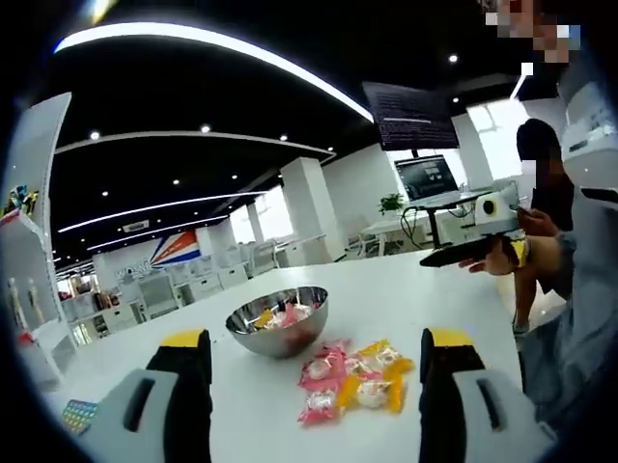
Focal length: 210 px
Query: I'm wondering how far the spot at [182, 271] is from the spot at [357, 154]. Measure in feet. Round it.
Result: 16
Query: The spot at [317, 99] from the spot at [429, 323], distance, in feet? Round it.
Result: 11
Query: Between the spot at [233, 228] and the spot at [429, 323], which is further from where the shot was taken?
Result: spot at [233, 228]
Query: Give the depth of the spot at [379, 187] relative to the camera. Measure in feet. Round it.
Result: 16
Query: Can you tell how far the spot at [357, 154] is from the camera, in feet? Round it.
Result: 17
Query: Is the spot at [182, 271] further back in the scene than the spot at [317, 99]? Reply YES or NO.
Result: NO
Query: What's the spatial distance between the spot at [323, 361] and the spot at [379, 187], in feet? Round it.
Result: 17
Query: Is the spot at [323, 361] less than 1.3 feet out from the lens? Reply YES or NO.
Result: YES
